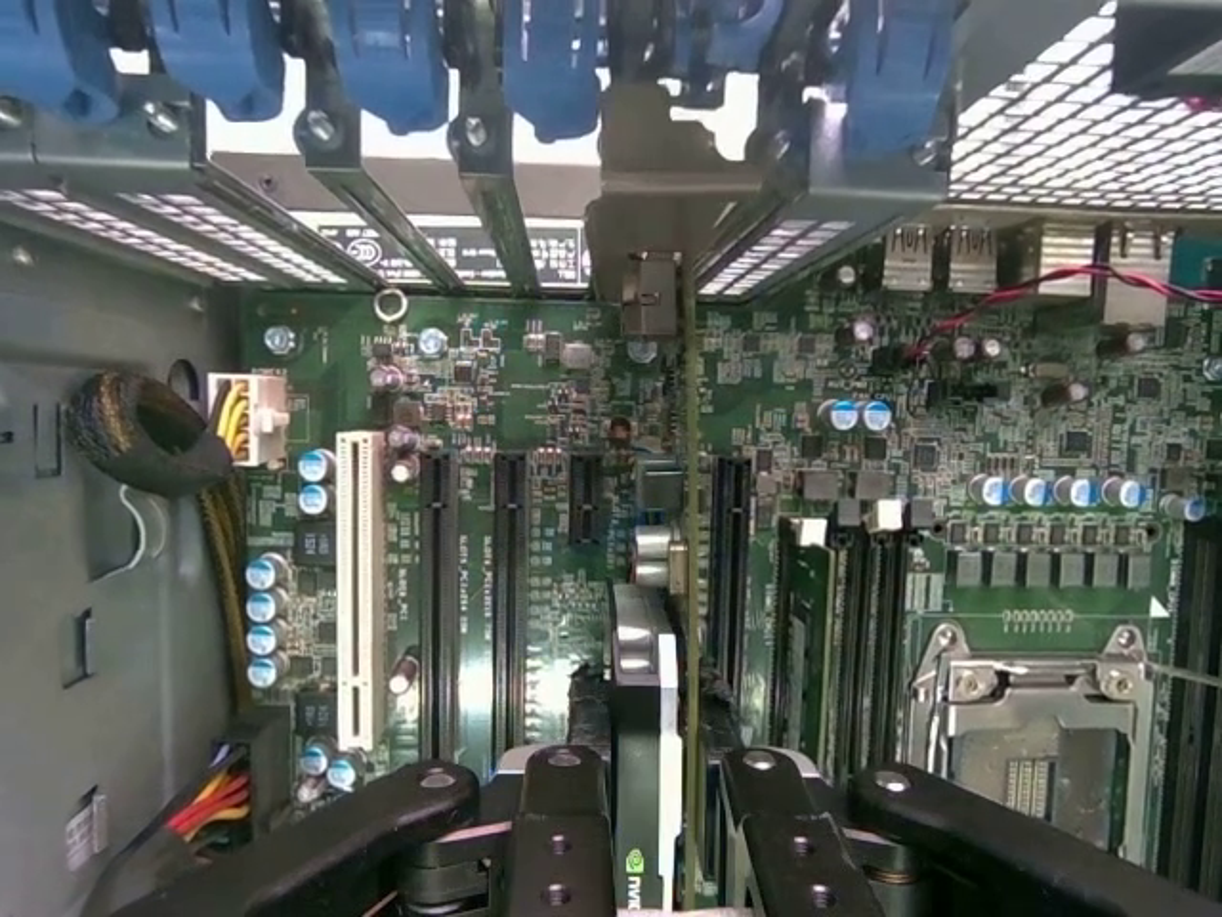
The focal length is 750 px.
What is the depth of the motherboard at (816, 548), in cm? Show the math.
Physical size ≈ 27.4 cm
Endpoints: (249, 498), (1181, 581)
Size in pixels = √((1181 − 249)² + (581 − 498)²) = 936 px
Distance from the camera = focal length × physical size ÷ size in pixels = 750 × 27.4 ÷ 936 = 22.0 cm
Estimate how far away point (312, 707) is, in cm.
21.0
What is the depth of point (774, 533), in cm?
21.6
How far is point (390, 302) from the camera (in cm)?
20.6
